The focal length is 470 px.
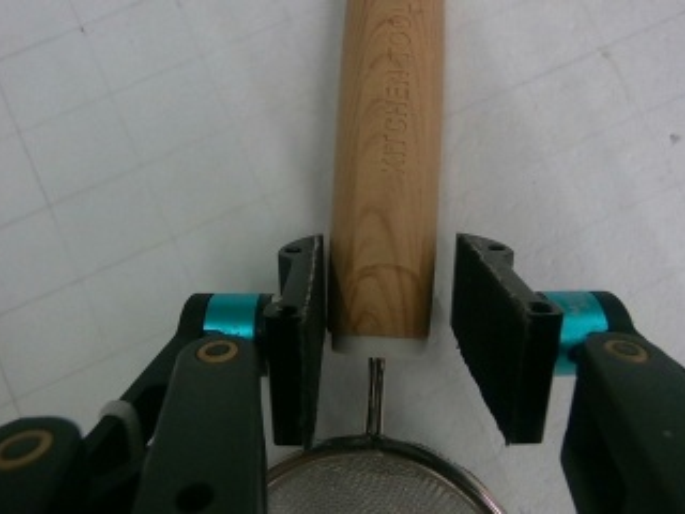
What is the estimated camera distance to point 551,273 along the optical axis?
11.3 cm

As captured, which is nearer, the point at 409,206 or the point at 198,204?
the point at 409,206

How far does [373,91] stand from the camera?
0.090 m

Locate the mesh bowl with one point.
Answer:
(377, 487)

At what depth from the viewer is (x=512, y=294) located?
72 mm

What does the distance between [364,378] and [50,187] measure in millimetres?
88

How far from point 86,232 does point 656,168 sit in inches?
5.55

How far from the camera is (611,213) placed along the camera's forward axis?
4.50 inches

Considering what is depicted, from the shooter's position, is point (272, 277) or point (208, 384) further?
point (272, 277)

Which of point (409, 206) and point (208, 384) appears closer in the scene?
point (208, 384)

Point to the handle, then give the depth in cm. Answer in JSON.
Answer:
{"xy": [390, 161], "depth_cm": 8.6}

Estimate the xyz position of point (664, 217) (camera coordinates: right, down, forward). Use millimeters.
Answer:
(80, -10, 115)

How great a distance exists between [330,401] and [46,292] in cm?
7.2

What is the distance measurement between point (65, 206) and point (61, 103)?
0.085 ft

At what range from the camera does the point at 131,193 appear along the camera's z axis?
11.2 centimetres

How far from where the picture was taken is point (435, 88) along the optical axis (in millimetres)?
93

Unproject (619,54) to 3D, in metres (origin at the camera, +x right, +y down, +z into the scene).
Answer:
(0.071, -0.052, 0.119)

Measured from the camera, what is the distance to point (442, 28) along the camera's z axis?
3.58 inches

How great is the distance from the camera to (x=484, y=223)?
0.113 metres
